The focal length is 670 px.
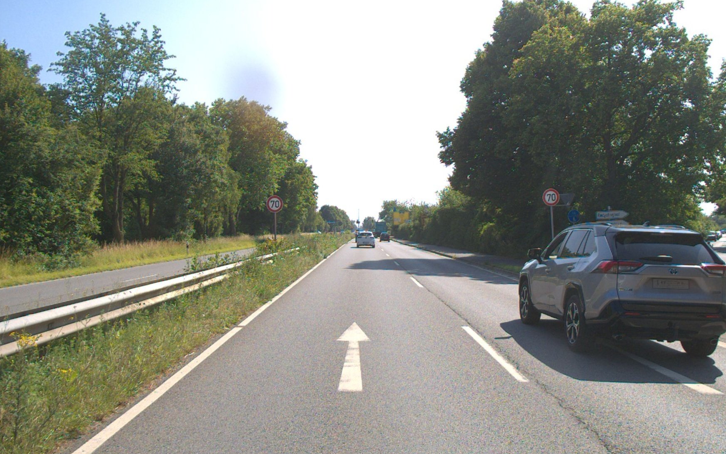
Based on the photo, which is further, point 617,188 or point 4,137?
point 617,188

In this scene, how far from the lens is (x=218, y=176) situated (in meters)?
60.1

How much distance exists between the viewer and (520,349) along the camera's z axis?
29.6ft

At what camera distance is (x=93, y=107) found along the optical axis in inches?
1622

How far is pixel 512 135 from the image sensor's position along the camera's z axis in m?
35.1

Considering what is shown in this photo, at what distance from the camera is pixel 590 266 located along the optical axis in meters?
8.32

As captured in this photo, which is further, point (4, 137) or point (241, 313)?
point (4, 137)

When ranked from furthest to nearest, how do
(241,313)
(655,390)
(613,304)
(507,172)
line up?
1. (507,172)
2. (241,313)
3. (613,304)
4. (655,390)

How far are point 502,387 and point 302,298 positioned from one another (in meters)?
9.17

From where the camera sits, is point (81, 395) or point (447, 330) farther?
point (447, 330)

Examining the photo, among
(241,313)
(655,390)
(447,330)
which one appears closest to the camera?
(655,390)

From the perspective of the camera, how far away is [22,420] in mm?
5044

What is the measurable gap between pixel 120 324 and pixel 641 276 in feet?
20.4

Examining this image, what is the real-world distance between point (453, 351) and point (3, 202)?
2561 cm

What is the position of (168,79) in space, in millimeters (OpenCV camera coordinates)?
(-12975, -9361, 45263)

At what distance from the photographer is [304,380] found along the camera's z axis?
23.5 feet

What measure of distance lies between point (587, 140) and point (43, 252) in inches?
1057

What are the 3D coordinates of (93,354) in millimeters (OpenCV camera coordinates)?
(-2717, 1229, 6855)

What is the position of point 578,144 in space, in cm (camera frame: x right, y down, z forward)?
(1054, -384, 3267)

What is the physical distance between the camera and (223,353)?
28.4ft

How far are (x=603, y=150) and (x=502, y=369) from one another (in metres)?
26.9

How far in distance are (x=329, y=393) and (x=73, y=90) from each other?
41.5 metres

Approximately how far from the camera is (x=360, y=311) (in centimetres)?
1318
